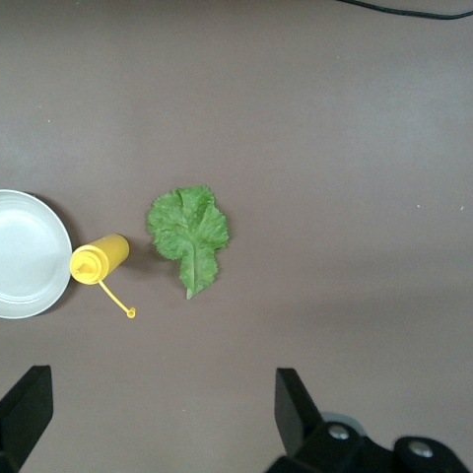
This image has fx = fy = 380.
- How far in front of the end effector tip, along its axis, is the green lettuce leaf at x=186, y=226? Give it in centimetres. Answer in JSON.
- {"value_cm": 40.9}
